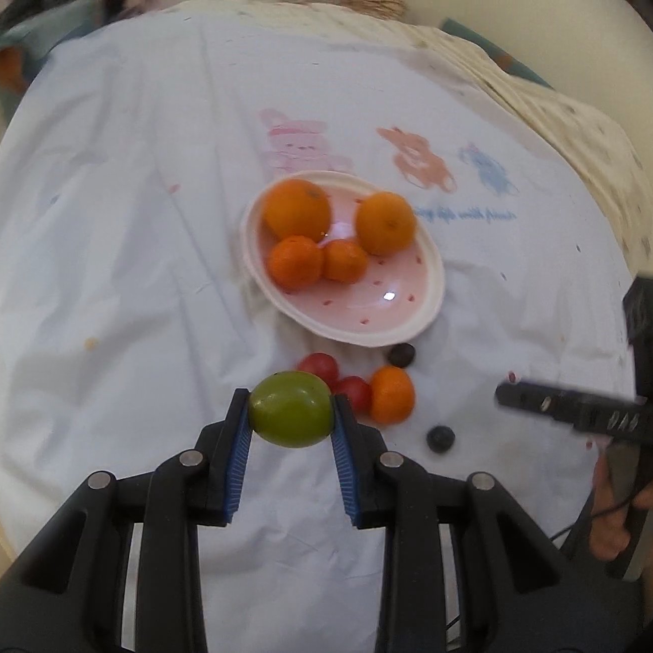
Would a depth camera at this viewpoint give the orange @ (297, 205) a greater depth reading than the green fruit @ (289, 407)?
yes

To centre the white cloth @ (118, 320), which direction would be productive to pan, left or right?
left

